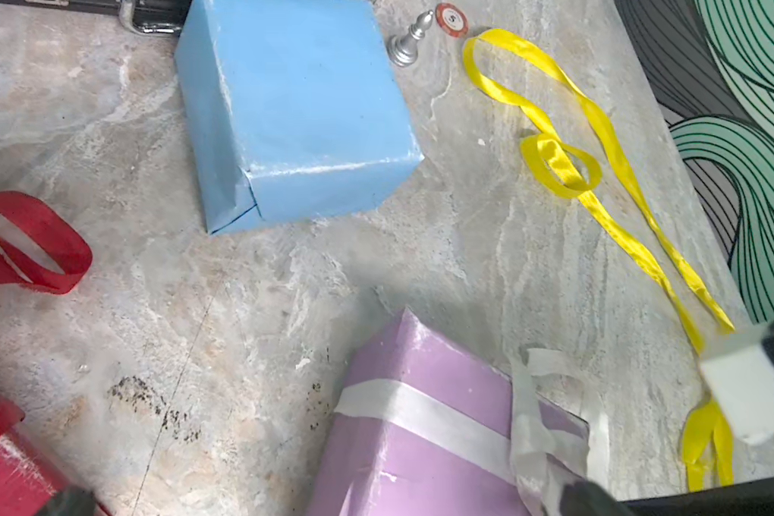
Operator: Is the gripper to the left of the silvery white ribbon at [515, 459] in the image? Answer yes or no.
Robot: Yes
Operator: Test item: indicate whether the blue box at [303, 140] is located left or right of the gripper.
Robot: left
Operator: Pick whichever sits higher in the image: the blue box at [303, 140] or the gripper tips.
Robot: The blue box at [303, 140]
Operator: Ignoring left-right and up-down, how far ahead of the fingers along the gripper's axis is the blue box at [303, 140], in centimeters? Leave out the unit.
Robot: 23.4
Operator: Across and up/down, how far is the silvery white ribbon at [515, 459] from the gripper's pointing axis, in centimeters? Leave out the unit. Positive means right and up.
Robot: [10.4, -15.2]
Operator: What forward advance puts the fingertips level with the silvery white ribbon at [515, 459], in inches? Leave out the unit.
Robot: 5.1
